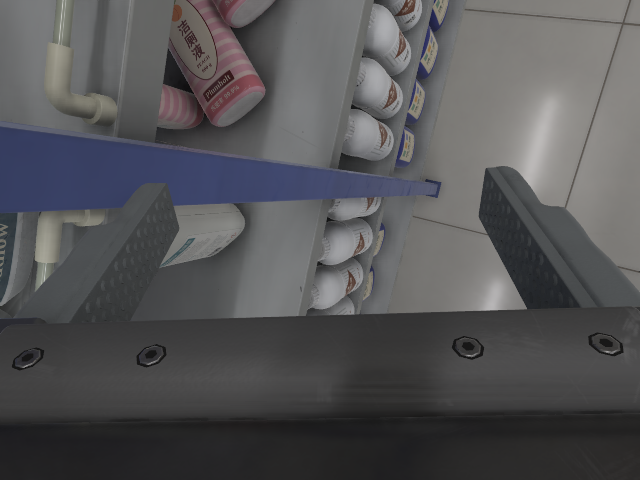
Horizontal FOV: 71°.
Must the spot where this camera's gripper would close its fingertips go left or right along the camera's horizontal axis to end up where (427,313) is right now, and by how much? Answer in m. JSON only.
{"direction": "right", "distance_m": 0.017}

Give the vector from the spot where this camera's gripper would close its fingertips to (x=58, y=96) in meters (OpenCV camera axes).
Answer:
(-0.128, -0.054, 0.054)

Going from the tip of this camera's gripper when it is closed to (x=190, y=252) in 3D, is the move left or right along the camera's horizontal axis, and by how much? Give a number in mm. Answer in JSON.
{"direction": "left", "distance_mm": 158}

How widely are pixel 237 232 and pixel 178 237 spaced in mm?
124

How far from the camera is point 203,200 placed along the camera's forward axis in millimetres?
279

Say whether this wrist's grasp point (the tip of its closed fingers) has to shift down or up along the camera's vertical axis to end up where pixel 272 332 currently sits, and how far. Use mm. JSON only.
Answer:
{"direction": "down", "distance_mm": 30}

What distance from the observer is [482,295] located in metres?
1.334

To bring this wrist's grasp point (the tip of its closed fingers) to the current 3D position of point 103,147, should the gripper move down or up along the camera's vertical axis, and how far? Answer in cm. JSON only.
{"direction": "up", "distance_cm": 2.6}

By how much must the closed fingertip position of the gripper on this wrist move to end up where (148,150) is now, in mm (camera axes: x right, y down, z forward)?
(-88, -30, 62)

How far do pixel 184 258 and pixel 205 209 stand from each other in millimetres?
67

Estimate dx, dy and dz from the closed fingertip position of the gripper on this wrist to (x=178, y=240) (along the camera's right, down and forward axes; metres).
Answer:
(-0.154, 0.015, 0.322)

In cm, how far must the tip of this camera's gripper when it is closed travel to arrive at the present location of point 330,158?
40.9

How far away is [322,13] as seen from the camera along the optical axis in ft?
1.798

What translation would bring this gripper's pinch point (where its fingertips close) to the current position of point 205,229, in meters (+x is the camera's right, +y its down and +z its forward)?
(-0.134, 0.003, 0.359)

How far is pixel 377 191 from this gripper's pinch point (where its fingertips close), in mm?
528

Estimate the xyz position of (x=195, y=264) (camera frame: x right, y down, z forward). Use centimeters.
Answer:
(-18.0, 3.5, 65.3)

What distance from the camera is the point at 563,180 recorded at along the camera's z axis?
1227mm

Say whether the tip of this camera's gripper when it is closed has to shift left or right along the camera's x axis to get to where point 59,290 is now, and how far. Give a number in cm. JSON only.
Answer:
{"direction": "left", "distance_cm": 6.5}

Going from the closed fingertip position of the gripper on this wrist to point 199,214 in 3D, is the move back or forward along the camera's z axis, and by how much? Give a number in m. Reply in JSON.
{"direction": "forward", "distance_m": 0.357}

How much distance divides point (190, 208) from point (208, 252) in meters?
0.094
